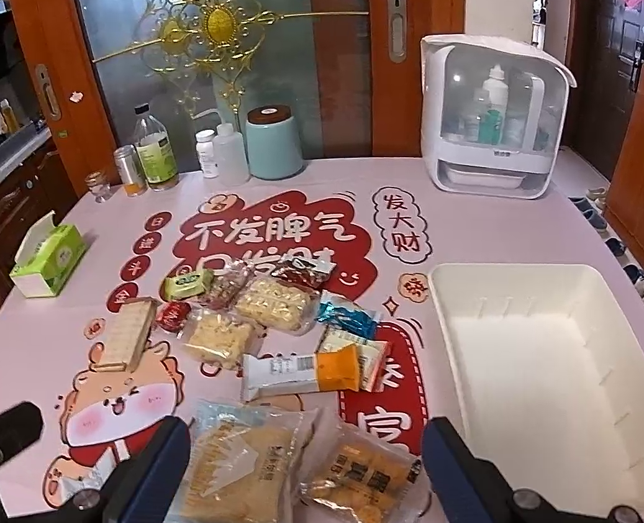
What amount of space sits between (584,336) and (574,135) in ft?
10.353

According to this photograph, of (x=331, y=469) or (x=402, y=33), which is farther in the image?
(x=402, y=33)

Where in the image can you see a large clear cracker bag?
(236, 471)

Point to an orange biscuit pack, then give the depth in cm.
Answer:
(364, 486), 27.3 cm

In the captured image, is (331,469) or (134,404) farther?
(134,404)

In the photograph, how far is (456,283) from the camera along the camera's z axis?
1.393 feet

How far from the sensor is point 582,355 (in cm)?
40.0

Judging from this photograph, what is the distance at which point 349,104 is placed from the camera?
2.584 ft

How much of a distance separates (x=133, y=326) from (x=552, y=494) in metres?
0.546

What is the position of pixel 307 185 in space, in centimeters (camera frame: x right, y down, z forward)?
(-2.8, -14.9, 73.3)

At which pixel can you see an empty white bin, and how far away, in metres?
[547, 371], 0.389 metres

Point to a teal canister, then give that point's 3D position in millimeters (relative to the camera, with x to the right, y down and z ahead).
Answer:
(274, 144), at (-89, -228, 707)

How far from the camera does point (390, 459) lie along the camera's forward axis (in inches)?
11.41

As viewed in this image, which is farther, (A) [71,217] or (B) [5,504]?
(A) [71,217]

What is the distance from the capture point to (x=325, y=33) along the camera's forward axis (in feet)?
2.244

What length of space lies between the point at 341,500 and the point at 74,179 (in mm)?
993

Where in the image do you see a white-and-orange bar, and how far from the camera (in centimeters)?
[302,374], 38.2 centimeters

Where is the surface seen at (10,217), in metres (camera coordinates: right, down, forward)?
(-1.323, -0.255, 1.226)

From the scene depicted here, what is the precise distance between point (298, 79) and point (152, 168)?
0.362 m

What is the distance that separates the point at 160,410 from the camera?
1.249 ft

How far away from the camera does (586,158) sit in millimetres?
2544

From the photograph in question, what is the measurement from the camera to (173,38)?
0.657m

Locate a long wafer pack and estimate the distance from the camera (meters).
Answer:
(128,333), 0.453 meters
